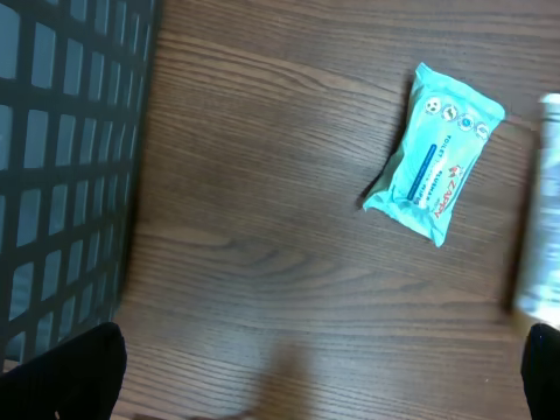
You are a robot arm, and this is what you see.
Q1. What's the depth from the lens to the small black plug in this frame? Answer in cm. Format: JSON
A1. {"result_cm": null}

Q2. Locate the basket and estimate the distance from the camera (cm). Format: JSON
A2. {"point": [36, 176], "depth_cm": 18.9}

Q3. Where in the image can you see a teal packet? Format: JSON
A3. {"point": [434, 154]}

